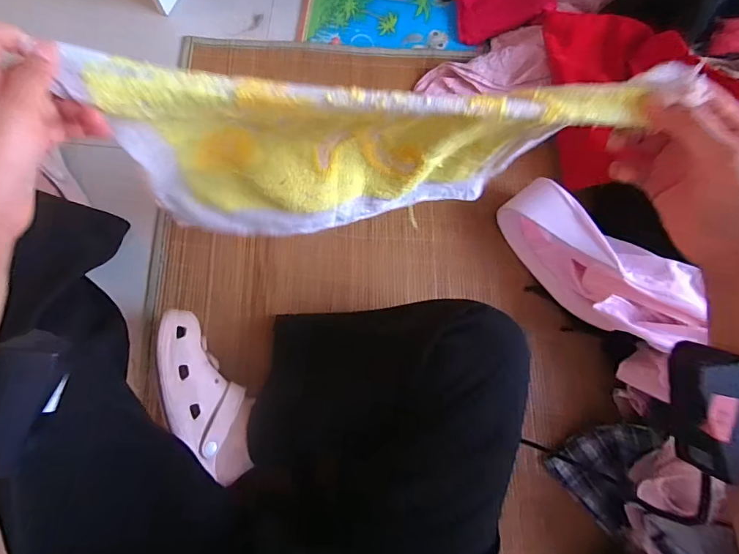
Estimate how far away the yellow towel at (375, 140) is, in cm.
40.1
